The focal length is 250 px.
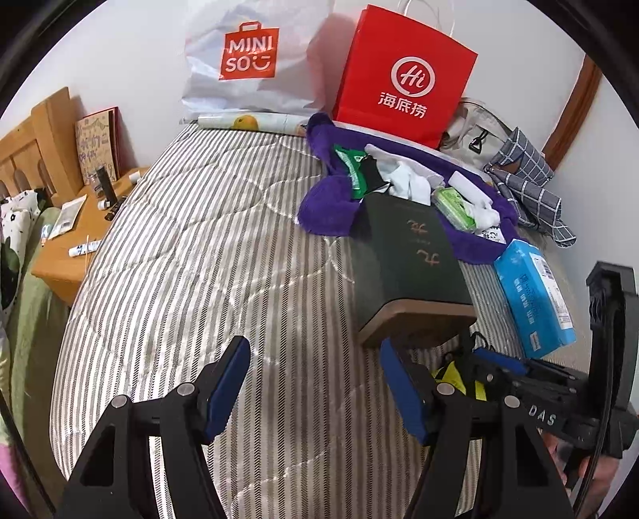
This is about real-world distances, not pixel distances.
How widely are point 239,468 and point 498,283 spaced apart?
1.187ft

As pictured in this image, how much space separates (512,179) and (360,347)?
0.479 metres

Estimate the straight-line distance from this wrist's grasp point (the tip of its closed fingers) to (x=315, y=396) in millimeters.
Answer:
60

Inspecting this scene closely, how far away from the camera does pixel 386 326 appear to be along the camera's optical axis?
15.5 centimetres

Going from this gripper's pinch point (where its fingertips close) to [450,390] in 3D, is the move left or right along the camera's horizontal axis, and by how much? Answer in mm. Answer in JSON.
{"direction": "right", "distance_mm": 48}

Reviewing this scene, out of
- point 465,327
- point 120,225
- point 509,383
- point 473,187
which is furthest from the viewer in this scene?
point 473,187

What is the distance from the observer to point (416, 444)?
0.495 ft

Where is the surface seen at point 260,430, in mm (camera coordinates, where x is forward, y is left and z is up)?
(141, 38, -104)

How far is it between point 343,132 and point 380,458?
1.346 feet

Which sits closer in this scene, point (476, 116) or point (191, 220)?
point (191, 220)

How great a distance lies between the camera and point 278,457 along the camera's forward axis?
0.435 feet

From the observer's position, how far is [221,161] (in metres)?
0.290

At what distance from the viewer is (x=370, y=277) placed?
0.178 metres

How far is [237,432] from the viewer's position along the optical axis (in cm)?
13.7

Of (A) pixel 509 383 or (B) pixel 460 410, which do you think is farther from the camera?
(A) pixel 509 383

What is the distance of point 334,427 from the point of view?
0.152 meters

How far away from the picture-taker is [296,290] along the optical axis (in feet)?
0.680

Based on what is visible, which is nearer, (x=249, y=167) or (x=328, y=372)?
(x=328, y=372)

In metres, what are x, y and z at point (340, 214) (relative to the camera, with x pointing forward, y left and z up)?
(0.230, -0.023, 0.060)

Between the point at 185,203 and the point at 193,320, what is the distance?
14.3 centimetres

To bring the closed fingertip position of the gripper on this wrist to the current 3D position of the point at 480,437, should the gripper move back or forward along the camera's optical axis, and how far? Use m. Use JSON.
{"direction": "back", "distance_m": 0.072}

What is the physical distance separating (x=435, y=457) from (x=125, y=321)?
0.219 m

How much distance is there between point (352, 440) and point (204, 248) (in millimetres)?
205

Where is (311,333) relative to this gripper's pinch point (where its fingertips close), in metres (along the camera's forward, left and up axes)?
(0.058, 0.003, -0.009)

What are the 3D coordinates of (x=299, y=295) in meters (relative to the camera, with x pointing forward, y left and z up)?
(0.205, 0.013, -0.015)

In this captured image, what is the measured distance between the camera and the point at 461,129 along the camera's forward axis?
15.62 inches

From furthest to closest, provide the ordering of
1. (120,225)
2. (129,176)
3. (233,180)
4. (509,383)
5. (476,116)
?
(129,176)
(476,116)
(233,180)
(120,225)
(509,383)
